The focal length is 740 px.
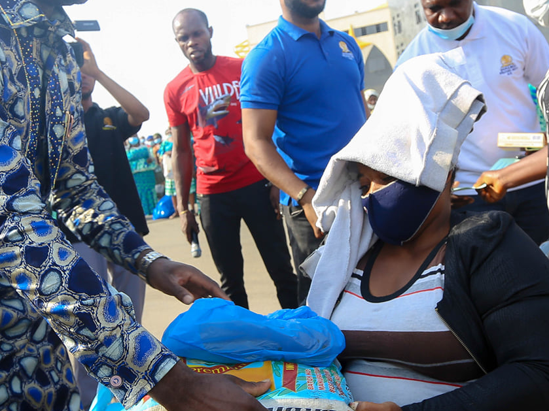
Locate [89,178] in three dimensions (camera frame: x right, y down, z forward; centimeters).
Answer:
(-54, -8, 216)

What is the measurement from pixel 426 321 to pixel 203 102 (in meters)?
3.65

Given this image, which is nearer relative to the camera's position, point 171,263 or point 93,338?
point 93,338

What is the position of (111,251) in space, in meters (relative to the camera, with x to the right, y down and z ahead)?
(-0.46, 0.13, 2.06)

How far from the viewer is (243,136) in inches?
161

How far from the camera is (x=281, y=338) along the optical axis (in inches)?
60.7

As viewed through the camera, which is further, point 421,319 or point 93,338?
point 421,319

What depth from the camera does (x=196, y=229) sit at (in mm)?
6759

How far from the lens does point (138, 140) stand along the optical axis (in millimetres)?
17192

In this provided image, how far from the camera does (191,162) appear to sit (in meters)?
5.70

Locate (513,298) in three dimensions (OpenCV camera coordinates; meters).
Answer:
(0.54, 0.21, 1.67)

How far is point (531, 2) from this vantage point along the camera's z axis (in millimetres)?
2515

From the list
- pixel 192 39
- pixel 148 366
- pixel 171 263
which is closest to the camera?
pixel 148 366

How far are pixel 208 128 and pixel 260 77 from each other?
3.48ft

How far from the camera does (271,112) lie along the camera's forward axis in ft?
12.9

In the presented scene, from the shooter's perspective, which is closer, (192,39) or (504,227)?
(504,227)

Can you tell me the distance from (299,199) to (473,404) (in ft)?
6.96

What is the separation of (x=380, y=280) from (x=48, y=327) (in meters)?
0.86

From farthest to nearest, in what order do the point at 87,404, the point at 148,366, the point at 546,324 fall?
the point at 87,404, the point at 546,324, the point at 148,366

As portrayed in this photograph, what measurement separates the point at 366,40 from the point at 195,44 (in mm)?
45284

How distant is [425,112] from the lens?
1.88 meters

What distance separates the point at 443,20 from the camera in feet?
12.1

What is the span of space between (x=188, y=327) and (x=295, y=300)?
9.81ft
